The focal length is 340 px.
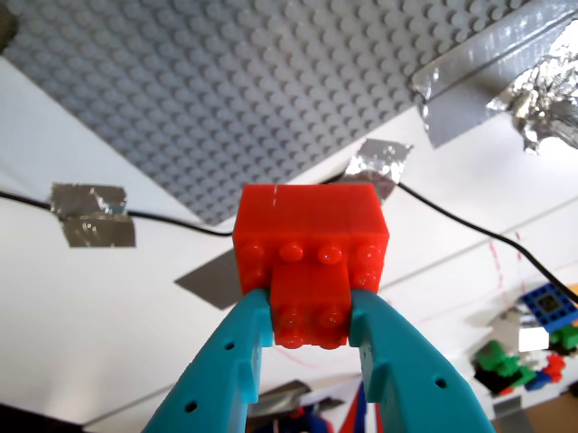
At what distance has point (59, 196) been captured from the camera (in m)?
0.178

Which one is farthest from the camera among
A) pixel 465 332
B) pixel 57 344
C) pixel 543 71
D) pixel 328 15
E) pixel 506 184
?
pixel 465 332

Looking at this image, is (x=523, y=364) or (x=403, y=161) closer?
(x=403, y=161)

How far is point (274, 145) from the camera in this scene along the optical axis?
0.167 metres

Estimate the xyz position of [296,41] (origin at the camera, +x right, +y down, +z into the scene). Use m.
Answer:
(0.007, -0.078, 0.136)

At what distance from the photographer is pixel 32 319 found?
24.7 centimetres

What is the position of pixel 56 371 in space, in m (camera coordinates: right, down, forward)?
(-0.191, 0.115, 0.293)

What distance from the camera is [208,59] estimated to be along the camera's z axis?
136 millimetres

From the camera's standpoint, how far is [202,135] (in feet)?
0.520

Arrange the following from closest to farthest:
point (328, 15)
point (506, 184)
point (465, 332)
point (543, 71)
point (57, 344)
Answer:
point (328, 15), point (543, 71), point (506, 184), point (57, 344), point (465, 332)

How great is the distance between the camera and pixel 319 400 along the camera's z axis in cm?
39.8

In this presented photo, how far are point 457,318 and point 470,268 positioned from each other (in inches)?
3.14

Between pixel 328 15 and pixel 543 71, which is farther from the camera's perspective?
pixel 543 71

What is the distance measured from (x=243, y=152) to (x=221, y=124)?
0.018m

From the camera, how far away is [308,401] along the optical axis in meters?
0.396

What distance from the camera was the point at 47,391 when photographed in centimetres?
31.3

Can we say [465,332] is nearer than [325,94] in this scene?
No

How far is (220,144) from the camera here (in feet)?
0.536

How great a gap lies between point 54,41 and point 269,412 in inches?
14.46

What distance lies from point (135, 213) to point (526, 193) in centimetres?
23.7

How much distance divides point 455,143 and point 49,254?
243 millimetres

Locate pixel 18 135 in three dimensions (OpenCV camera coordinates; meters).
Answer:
(-0.117, -0.046, 0.154)

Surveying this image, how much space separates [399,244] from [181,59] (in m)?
0.176
